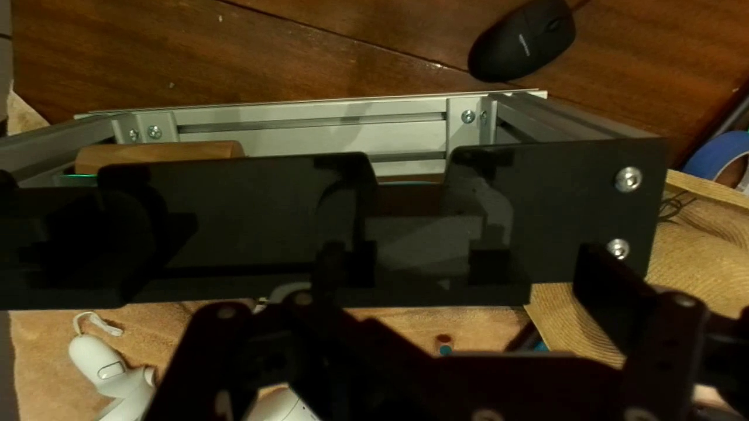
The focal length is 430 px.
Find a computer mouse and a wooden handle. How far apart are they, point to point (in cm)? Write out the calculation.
Computer mouse: pixel (526, 40), depth ≈ 41.7 cm
Wooden handle: pixel (97, 155), depth ≈ 31.3 cm
Gap across the image ≈ 37.1 cm
Depth gap = 41.7 - 31.3 = 10.4 cm
Straight-line distance = √(gap across the image² + depth gap²) = √(37.1² + 10.4²) = 38.5 cm
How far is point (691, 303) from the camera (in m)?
0.114
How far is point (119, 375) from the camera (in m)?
0.551
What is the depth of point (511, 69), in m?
0.434
